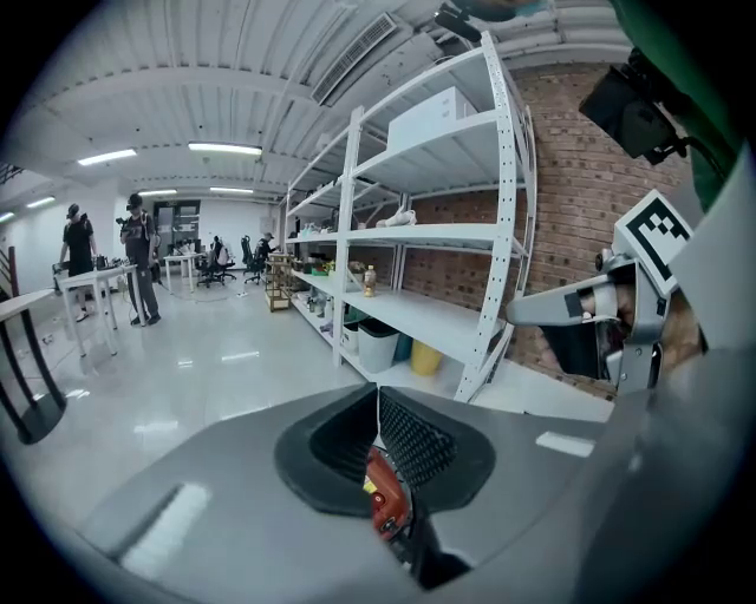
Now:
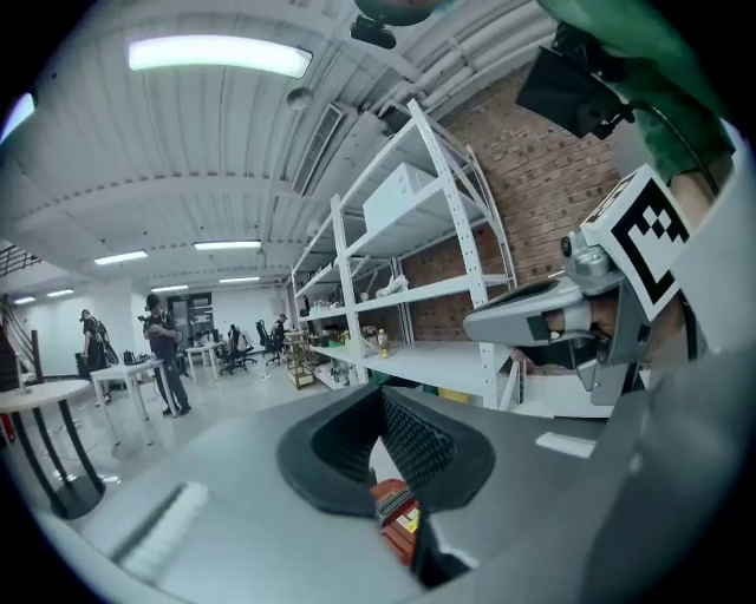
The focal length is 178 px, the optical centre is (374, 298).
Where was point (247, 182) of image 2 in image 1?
[262, 80]
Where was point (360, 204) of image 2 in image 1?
[386, 122]
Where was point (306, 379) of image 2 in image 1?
[281, 303]
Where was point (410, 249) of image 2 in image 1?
[427, 190]
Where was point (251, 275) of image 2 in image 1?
[245, 187]
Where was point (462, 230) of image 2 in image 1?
[506, 173]
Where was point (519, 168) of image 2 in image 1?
[573, 151]
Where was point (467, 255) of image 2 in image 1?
[503, 201]
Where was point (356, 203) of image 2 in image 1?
[381, 120]
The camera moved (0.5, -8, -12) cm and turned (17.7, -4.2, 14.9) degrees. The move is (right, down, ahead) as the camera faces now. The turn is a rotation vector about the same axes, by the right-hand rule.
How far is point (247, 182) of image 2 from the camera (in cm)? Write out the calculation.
Match in image 1: (262, 80)
Lens distortion: too large to triangulate
Depth by eye ≈ 174.8 cm
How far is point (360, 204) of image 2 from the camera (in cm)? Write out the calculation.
Match in image 1: (386, 122)
Lens distortion: too large to triangulate
Depth by eye ≈ 141.9 cm
